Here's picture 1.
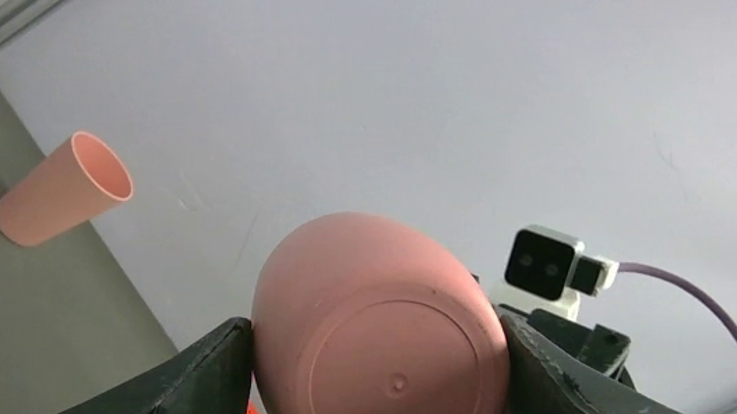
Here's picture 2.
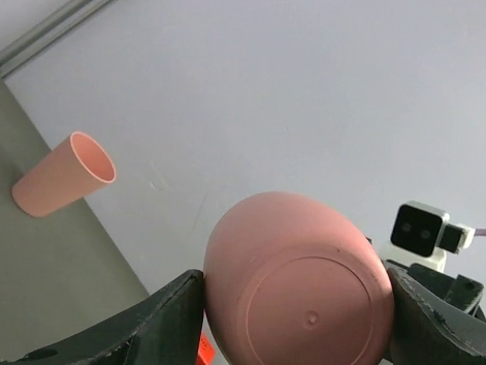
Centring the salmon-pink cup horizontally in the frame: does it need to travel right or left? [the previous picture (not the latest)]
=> right
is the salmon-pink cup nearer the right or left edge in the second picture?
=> left
